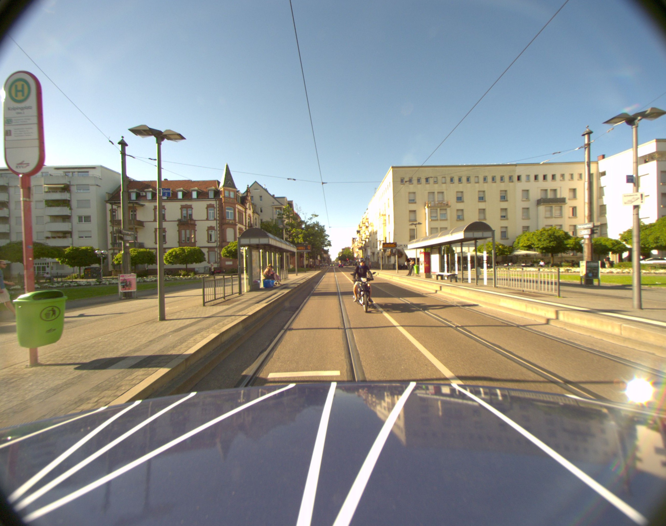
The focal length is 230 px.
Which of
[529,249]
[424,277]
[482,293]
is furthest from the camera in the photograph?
[529,249]

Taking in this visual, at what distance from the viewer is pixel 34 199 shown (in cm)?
4215

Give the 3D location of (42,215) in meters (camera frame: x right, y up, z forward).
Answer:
(-52.56, 9.03, 42.18)

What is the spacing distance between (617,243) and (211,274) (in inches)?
2356

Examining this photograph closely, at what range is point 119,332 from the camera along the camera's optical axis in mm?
5452

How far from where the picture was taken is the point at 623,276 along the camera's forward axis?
644 inches

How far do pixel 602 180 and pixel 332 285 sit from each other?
55110mm

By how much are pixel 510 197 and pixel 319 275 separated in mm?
37671

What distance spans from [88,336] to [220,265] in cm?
4019

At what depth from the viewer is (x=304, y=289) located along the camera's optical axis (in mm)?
14517

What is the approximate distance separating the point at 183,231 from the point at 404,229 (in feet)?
129

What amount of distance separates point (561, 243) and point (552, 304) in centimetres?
3802

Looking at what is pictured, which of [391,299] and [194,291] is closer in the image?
[391,299]

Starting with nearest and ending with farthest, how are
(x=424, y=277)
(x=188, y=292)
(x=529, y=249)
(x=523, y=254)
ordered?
(x=188, y=292) → (x=424, y=277) → (x=523, y=254) → (x=529, y=249)

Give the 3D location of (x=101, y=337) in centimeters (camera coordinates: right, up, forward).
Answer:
(-508, -156, 510)

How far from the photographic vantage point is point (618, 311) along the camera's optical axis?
6043 millimetres

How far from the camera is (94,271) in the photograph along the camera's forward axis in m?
35.5

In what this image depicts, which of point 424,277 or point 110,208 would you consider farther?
point 110,208

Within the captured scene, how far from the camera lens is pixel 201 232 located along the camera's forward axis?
139ft

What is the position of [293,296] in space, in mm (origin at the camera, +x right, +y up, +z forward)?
(-1988, -1468, 11288)

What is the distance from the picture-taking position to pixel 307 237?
4262cm

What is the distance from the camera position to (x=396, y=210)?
41614 mm
